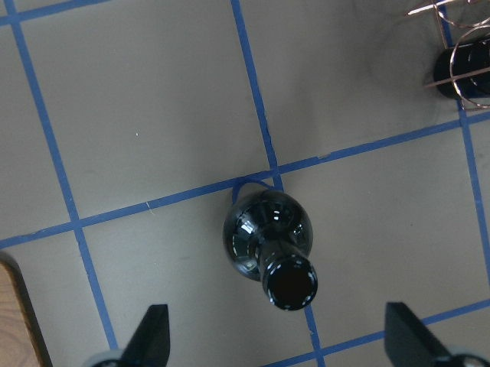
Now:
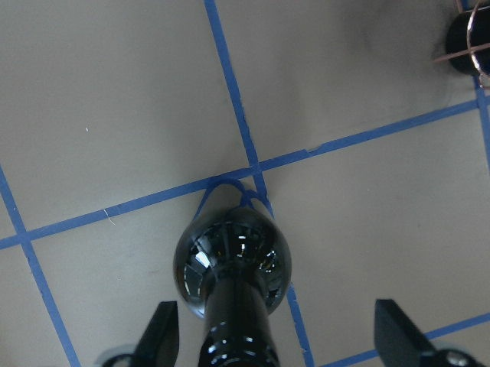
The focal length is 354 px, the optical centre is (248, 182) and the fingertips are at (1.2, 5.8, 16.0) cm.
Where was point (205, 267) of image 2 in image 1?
[249, 233]
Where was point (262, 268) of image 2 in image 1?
[295, 232]
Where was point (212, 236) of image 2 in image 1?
[252, 212]
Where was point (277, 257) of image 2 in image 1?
[303, 230]
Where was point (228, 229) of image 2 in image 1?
[265, 206]
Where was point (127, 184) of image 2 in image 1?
[167, 181]
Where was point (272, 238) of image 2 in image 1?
[300, 215]
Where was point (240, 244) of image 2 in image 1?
[275, 216]
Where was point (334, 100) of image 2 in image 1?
[342, 116]
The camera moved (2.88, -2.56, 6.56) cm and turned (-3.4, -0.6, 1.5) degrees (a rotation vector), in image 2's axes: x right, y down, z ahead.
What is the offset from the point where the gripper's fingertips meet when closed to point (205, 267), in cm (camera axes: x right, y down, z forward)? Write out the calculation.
In image 1: (249, 233)
Lens distortion: small
Without the rotation = (249, 233) rotated by (3.4, 0.6, -1.5) degrees = (254, 212)
Shift in y = 212 - 267 = -55 px
Pixels from centre = 212 - 182 = 30 px
Depth = (focal length × move down - pixels from centre × move ahead) / shift = (354 × (-2.56) - 30 × 6.56) / (-55) = (-906.24 - 196.8) / (-55) = -1103.04 / (-55) = 20.1 cm
Right of the camera = (x - centre x) × depth / focal length = (205 - 248) × 20.1 / 354 = -2.4 cm
Down from the camera = (y - centre y) × depth / focal length = (267 - 182) × 20.1 / 354 = 4.8 cm
From the fingertips = (right, down, depth) - fingertips = (-2.4, 4.8, 20.1) - (1.2, 5.8, 16.0) = (-3.6, -1.0, 4.1) cm
Would closing now pinch that exact spot? no
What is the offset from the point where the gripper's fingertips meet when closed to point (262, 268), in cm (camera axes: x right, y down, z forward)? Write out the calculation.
In image 1: (295, 232)
Lens distortion: small
Without the rotation = (295, 232) rotated by (3.4, 0.6, -1.5) degrees = (299, 210)
Shift in y = 210 - 268 = -58 px
Pixels from centre = 210 - 182 = 28 px
Depth = (focal length × move down - pixels from centre × move ahead) / shift = (354 × (-2.56) - 28 × 6.56) / (-58) = (-906.24 - 183.68) / (-58) = -1089.92 / (-58) = 18.8 cm
Right of the camera = (x - centre x) × depth / focal length = (262 - 248) × 18.8 / 354 = 0.7 cm
Down from the camera = (y - centre y) × depth / focal length = (268 - 182) × 18.8 / 354 = 4.6 cm
From the fingertips = (right, down, depth) - fingertips = (0.7, 4.6, 18.8) - (1.2, 5.8, 16.0) = (-0.5, -1.2, 2.8) cm
Would closing now pinch that exact spot? no
